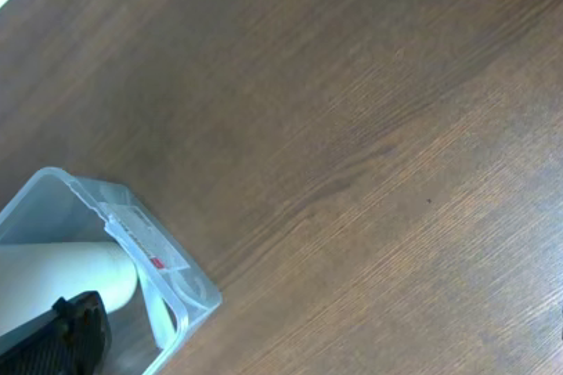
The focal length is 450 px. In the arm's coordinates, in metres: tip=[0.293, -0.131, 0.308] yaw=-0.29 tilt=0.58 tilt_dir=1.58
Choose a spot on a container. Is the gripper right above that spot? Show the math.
Container: at (68, 208)
Spot straight below the gripper: (390, 234)
Error right in the picture: about -0.301 m
Error up in the picture: about 0.020 m
Picture right, in the arm's axes = (cos(yaw), sin(yaw)) = (cos(-0.29), sin(-0.29)) = (0.958, -0.286)
Picture up, in the arm's axes = (-sin(yaw), cos(yaw)) = (0.286, 0.958)
Move = error right * picture right + error up * picture up = -0.301 * (0.958, -0.286) + 0.020 * (0.286, 0.958) = (-0.283, 0.105) m
Target = tip + move = (0.293, -0.131) + (-0.283, 0.105) = (0.010, -0.026) m
Length of the move = sqrt((-0.283)^2 + 0.105^2) = 0.302 m
Lined up (within 0.02 m)? 0.302 >= 0.02, so no
